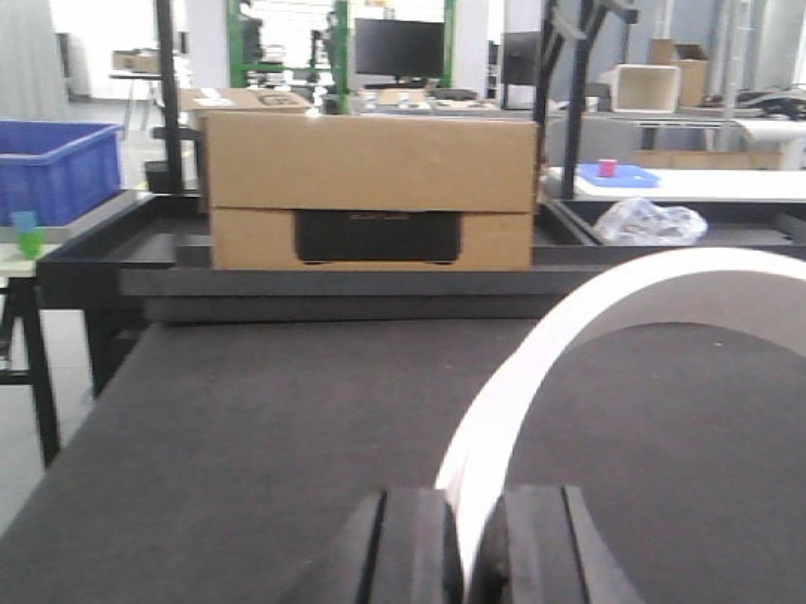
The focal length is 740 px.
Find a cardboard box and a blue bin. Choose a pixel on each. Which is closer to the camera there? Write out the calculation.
Cardboard box: at (374, 185), depth ~ 104.1 cm
Blue bin: at (52, 167), depth ~ 155.3 cm
Compare the depths: 104.1 < 155.3
Closer to the camera: cardboard box
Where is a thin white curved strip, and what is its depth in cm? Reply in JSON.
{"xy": [715, 291], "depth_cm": 16.6}
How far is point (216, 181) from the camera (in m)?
1.011
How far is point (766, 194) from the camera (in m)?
2.436
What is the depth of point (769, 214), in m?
2.168
